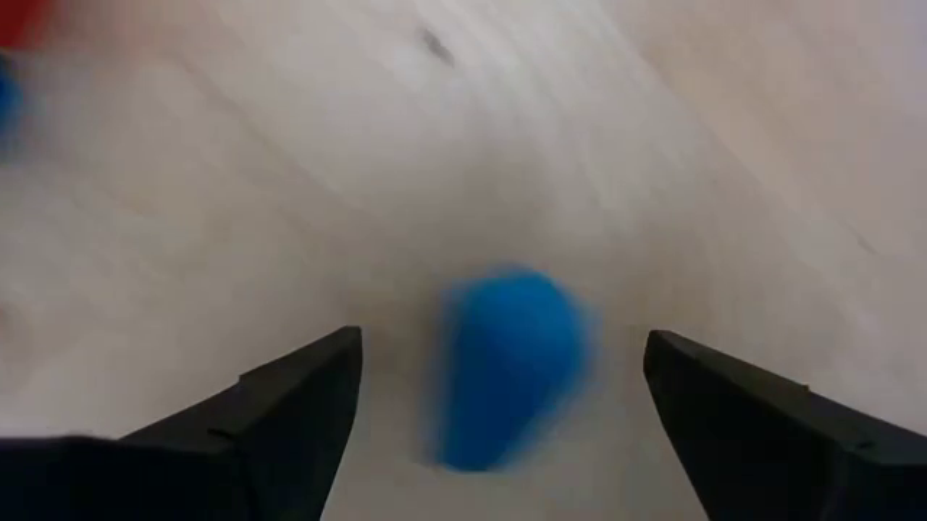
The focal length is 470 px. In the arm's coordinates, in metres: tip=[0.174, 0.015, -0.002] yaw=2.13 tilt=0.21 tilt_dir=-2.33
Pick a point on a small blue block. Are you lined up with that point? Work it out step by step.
Small blue block: pixel (510, 366)
Going straight down, the gripper lands at: (506, 315)
Error right in the picture ~ 0.002 m
Error up in the picture ~ -0.015 m
Picture right, in the arm's axes = (cos(yaw), sin(yaw)) = (cos(2.13), sin(2.13)) = (-0.531, 0.848)
Picture up, in the arm's axes = (-sin(yaw), cos(yaw)) = (-0.848, -0.531)
Move = error right * picture right + error up * picture up = 0.002 * (-0.531, 0.848) + (-0.015) * (-0.848, -0.531) = (0.012, 0.010) m
Target = tip + move = (0.174, 0.015) + (0.012, 0.010) = (0.186, 0.025) m
Length of the move = sqrt(0.012**2 + 0.010**2) = 0.016 m
Lined up (within 0.02 m)? 0.016 < 0.02, so yes
